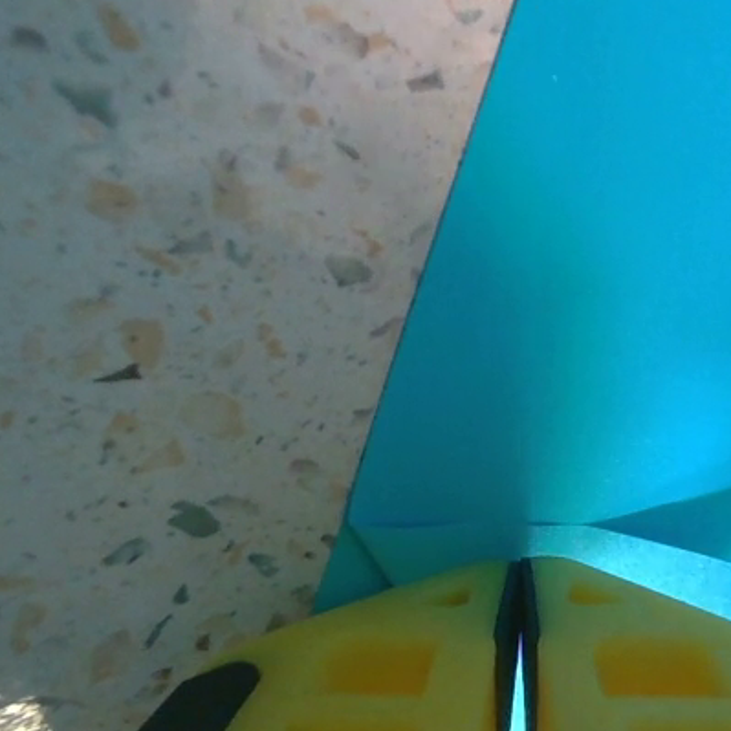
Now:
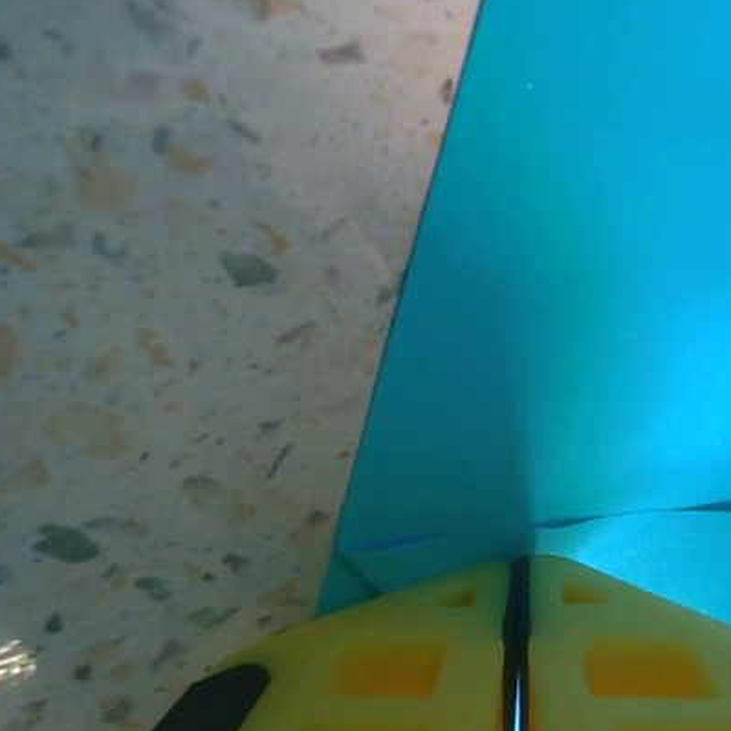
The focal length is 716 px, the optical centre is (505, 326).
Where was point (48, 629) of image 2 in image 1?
[176, 599]
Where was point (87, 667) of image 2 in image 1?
[206, 638]
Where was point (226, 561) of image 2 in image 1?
[323, 540]
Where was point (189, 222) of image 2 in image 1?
[302, 230]
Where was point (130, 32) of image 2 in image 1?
[261, 70]
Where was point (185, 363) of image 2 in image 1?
[295, 355]
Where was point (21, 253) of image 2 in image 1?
[170, 258]
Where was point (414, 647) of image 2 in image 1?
on the gripper
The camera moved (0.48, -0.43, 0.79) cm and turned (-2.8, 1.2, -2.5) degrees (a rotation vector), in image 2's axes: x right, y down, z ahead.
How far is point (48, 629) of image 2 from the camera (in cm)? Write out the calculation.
Same point in image 1: (176, 599)
Lens distortion: small
With the camera's turn undone = (176, 599) rotated by (2.8, -1.2, 2.5) degrees = (153, 547)
Parallax in x = 153 - 48 = 105 px
Pixels from centre = 153 - 505 = -352 px
Depth = (focal length * move right - pixels from centre * move ahead) / parallax = (716 * 0.48 - (-352) * 0.79) / 105 = (343.68 - (-278.08)) / 105 = 621.76 / 105 = 5.9 cm
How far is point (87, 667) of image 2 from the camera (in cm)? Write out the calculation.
Same point in image 1: (206, 638)
Lens distortion: small
With the camera's turn undone = (206, 638) rotated by (2.8, -1.2, 2.5) degrees = (182, 586)
Parallax in x = 182 - 87 = 95 px
Pixels from centre = 182 - 505 = -323 px
Depth = (focal length * move right - pixels from centre * move ahead) / parallax = (716 * 0.48 - (-323) * 0.79) / 95 = (343.68 - (-255.17)) / 95 = 598.85 / 95 = 6.3 cm
